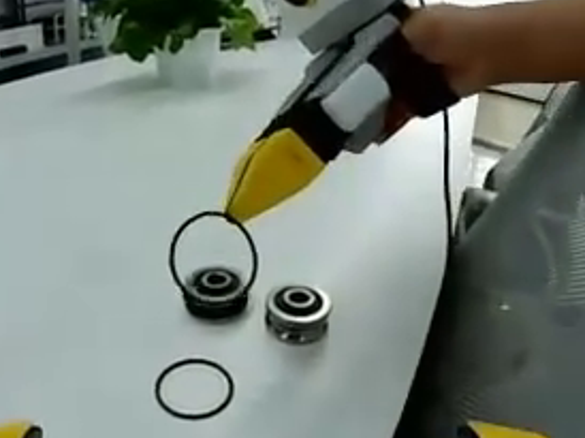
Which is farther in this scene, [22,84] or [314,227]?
[22,84]

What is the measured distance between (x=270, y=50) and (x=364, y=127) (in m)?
1.471

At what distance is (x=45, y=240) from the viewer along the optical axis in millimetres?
363

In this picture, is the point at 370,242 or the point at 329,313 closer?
the point at 329,313

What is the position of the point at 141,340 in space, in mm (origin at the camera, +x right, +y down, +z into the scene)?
(-95, 77, 267)

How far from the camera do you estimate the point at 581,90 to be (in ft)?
0.983

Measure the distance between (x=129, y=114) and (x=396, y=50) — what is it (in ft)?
2.058

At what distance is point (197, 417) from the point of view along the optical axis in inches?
8.60

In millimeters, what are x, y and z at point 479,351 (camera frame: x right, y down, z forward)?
(117, 81, 255)

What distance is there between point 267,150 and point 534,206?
21.4 centimetres

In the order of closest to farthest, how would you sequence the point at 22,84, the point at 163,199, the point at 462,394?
the point at 462,394 → the point at 163,199 → the point at 22,84

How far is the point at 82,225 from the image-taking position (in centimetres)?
39.2

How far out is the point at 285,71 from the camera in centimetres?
114.7

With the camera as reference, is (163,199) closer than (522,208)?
No

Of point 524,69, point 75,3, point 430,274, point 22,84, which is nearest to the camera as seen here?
point 524,69

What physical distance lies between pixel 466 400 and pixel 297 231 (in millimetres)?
215

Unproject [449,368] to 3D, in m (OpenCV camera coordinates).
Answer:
(0.102, 0.095, 0.268)

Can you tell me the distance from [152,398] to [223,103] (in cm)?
66.3

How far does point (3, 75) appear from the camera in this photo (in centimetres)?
227.3

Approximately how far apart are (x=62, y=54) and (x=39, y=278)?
272.2cm

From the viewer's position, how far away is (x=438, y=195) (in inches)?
19.22

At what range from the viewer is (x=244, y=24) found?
33.32 inches

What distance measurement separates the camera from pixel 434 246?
0.389m
